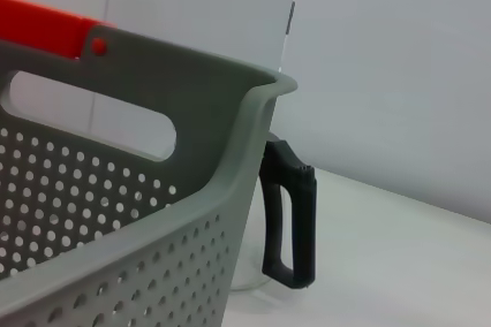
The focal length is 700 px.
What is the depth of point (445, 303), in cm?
60.0
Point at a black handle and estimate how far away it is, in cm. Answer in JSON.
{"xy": [281, 169], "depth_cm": 50.4}
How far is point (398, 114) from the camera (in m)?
0.903
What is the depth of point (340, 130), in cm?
93.5
